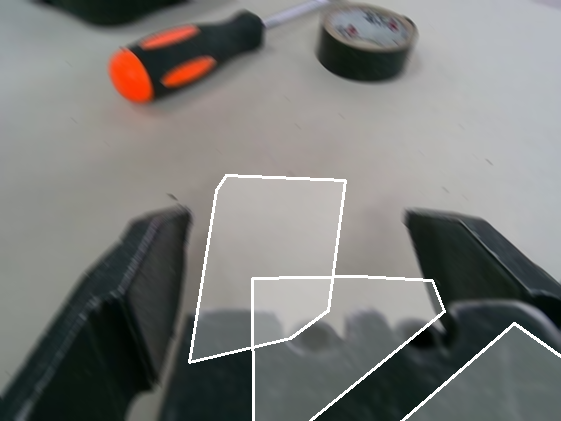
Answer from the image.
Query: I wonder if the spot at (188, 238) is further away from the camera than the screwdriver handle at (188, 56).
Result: No
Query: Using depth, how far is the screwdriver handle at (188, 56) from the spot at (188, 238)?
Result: 9.1 centimeters
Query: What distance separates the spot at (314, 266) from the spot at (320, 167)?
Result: 4.7 centimeters
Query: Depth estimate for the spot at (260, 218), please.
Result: 12.3 centimeters
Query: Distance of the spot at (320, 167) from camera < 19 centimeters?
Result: Yes
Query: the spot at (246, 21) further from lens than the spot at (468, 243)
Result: Yes
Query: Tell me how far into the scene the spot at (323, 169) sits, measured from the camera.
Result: 14.1 centimeters
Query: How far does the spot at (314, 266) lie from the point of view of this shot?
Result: 11.1 centimeters
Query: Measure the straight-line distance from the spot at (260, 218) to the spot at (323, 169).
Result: 3.6 centimeters
